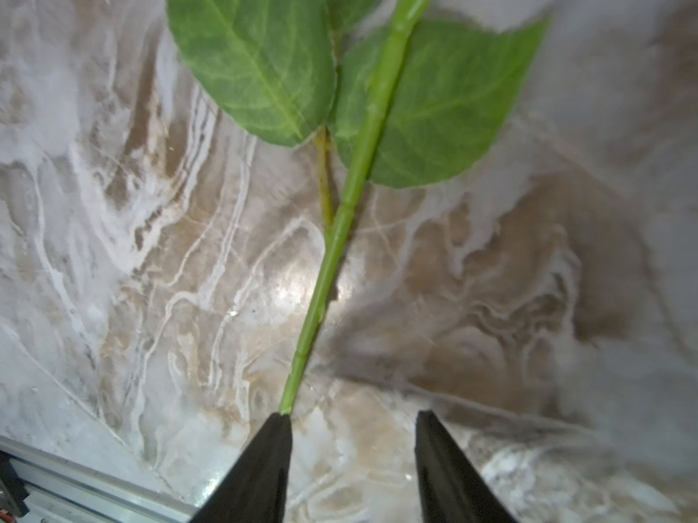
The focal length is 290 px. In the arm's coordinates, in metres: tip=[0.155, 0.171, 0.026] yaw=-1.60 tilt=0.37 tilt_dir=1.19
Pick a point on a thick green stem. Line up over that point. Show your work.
Thick green stem: pixel (366, 140)
Going straight down, the gripper lands at: (367, 395)
Offset right in the picture ≈ 0.000 m
Offset up in the picture ≈ 0.081 m
Picture right, in the arm's axes = (cos(yaw), sin(yaw)) = (cos(-1.60), sin(-1.60)) = (-0.029, -1.000)
Picture up, in the arm's axes = (-sin(yaw), cos(yaw)) = (1.000, -0.029)
Move = offset right × picture right + offset up × picture up = 0.000 × (-0.029, -1.000) + 0.081 × (1.000, -0.029) = (0.081, -0.002) m
Target = tip + move = (0.155, 0.171) + (0.081, -0.002) = (0.236, 0.169) m
Distance to move = √(0.081² + (-0.002)²) = 0.081 m
Lined up before the move (within 0.02 m)? 0.081 ≥ 0.02, so no
